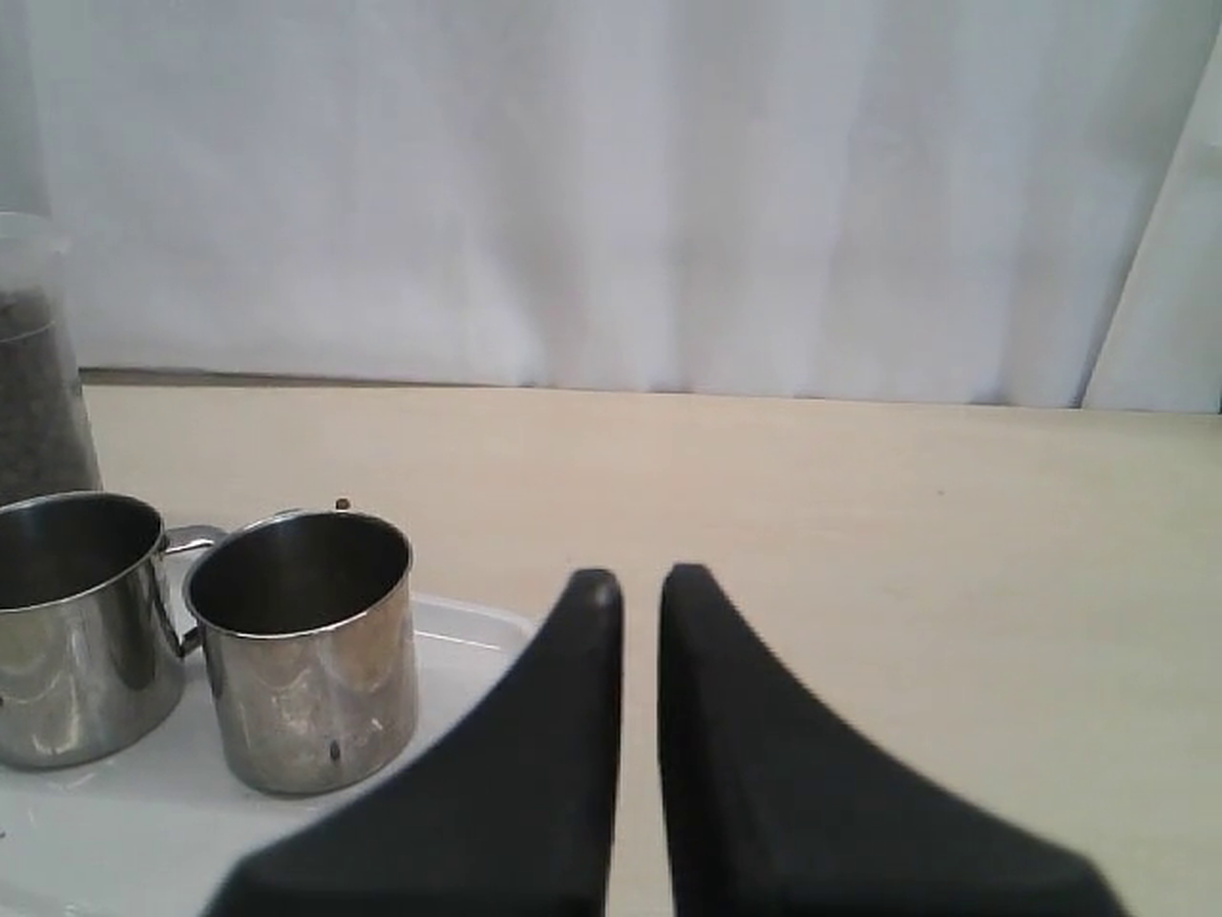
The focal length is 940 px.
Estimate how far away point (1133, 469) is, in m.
0.635
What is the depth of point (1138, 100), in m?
0.618
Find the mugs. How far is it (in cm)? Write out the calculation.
Pixel: (75, 619)
Edges: (110, 495), (110, 753)
Apparent size = 753 - 495 = 258 px
Physical size ≈ 10.5 cm
Distance from the camera = focal length * physical size / apparent size = 940 * 10.5 / 258 = 38.3 cm
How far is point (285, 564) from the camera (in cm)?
40.5
